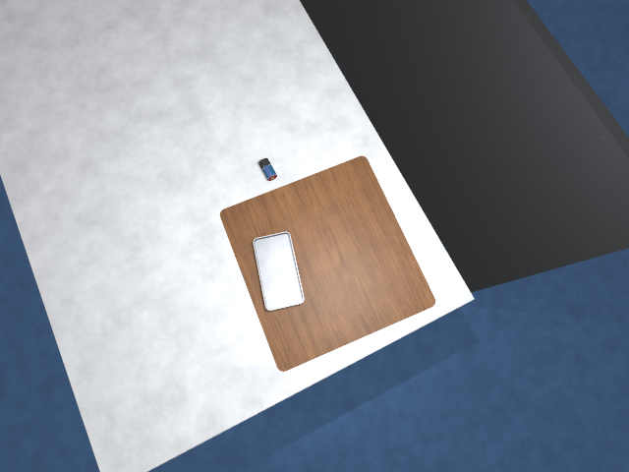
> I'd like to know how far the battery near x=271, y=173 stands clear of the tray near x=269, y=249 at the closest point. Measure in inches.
5.3 inches
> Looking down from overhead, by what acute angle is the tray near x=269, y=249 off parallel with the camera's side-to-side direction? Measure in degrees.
77°
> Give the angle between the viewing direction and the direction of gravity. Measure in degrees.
14°
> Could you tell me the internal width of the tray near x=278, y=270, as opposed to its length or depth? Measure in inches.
3.3 inches
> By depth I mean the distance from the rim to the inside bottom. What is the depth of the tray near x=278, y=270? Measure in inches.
0.5 inches
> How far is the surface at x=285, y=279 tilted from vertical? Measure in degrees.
90°
